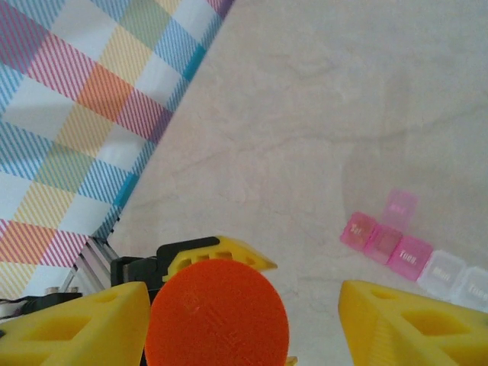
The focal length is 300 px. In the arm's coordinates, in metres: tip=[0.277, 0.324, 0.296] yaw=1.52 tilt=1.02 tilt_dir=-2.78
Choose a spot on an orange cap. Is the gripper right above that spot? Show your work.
Orange cap: at (219, 316)
Spot straight below the gripper: (245, 297)
Error right in the picture ≈ -0.002 m
Error up in the picture ≈ -0.005 m
Picture right, in the arm's axes = (cos(yaw), sin(yaw)) = (cos(1.52), sin(1.52)) = (0.051, 0.999)
Picture up, in the arm's axes = (-sin(yaw), cos(yaw)) = (-0.999, 0.051)
Move = error right × picture right + error up × picture up = -0.002 × (0.051, 0.999) + (-0.005) × (-0.999, 0.051) = (0.005, -0.002) m
Goal = tip + move = (0.277, 0.324) + (0.005, -0.002) = (0.282, 0.322) m
Length of the move = √(0.005² + (-0.002)²) = 0.005 m
Lined up (within 0.02 m)? 0.005 < 0.02, so yes
